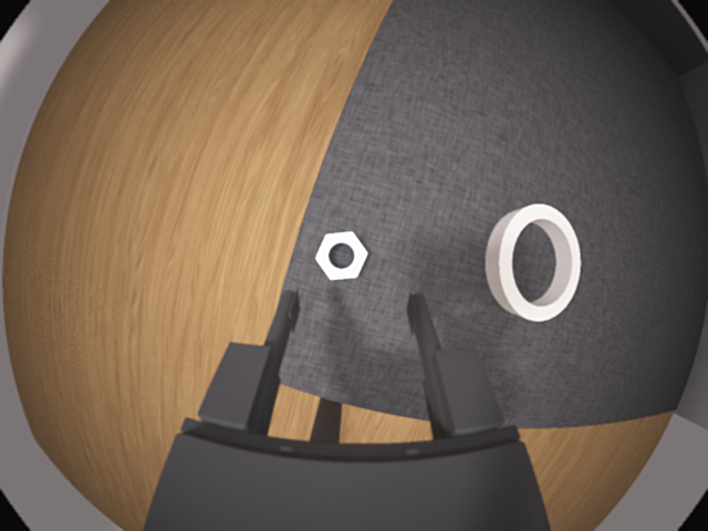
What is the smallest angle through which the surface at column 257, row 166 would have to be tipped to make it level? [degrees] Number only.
0

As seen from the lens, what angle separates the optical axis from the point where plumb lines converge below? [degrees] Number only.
1

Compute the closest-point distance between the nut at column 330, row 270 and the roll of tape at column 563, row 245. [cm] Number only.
10.3

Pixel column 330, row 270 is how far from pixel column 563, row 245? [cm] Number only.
21.5

